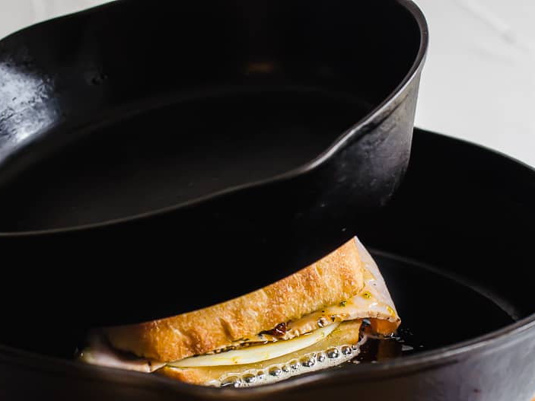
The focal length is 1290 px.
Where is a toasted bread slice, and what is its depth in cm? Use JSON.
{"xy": [269, 309], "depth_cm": 47.9}
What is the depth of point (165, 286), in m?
0.394
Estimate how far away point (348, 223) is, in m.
0.402
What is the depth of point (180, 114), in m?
0.500
